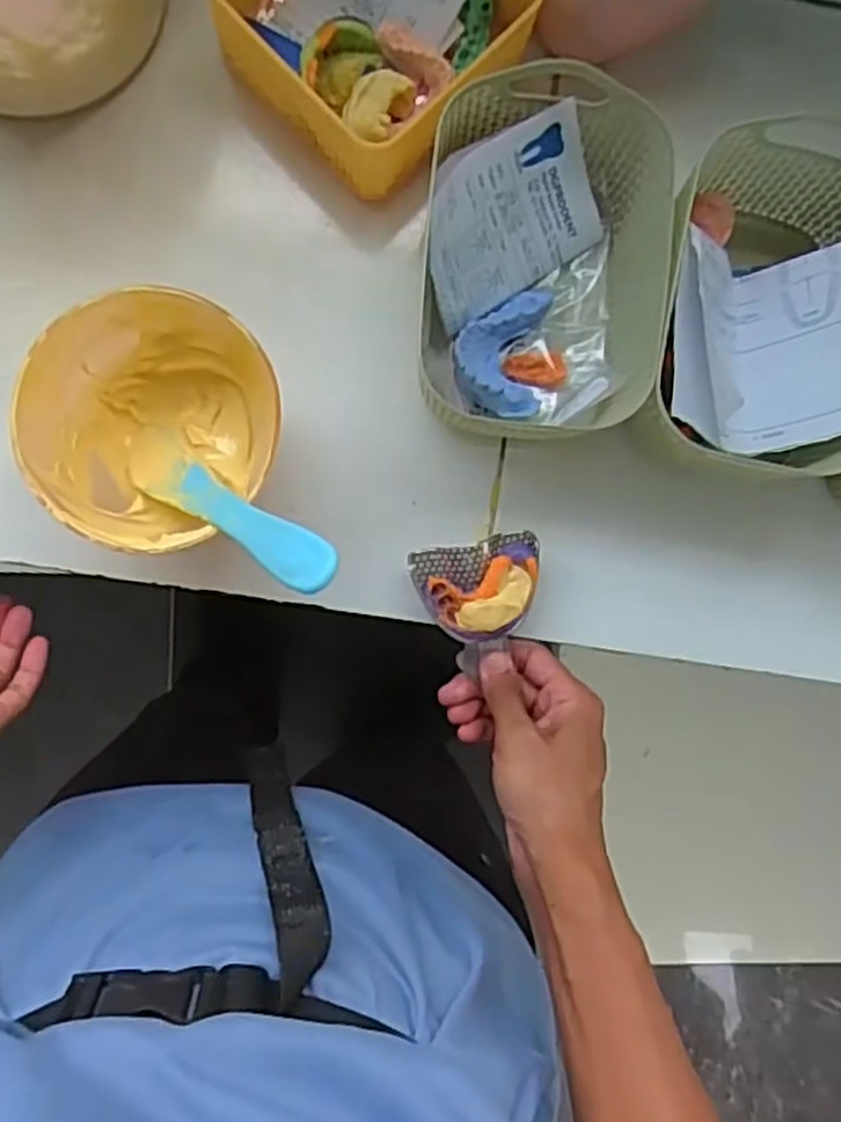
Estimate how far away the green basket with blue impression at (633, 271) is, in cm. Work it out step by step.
Opposite edges: (557, 60), (536, 438)
Real span: about 19.8 cm
Span in the image = sqrt((557 - 536)^2 + (438 - 60)^2) = 379 px
Focal length: about 840 px
Depth = focal length * real span / span in the image = 840 * 19.8 / 379 = 43.9 cm
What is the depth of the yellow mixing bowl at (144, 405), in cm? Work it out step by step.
Opposite edges: (10, 420), (281, 420)
Real span: about 13.8 cm
Span in the image = 281 - 10 = 271 px
Depth = focal length * real span / span in the image = 840 * 13.8 / 271 = 42.8 cm
